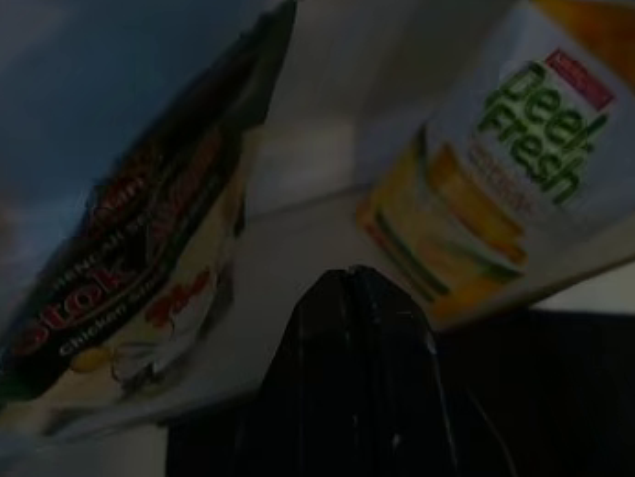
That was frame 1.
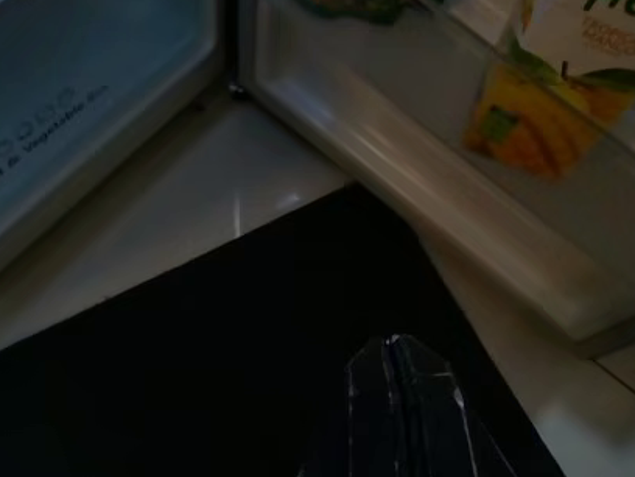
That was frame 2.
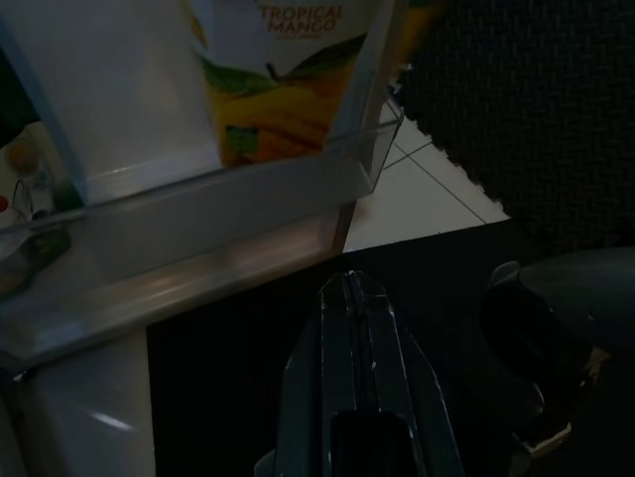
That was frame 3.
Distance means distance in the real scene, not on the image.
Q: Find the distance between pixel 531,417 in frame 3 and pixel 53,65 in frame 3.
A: The distance is about 0.511m.
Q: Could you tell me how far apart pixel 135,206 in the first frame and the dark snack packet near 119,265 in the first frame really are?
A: Around 0.020m, point to point.
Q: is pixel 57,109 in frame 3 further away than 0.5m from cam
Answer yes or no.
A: No
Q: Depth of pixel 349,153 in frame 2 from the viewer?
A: It's 0.703m away.
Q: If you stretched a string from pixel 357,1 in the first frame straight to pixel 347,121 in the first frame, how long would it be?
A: ~0.101m
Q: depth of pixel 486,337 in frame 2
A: Depth: 0.713m.
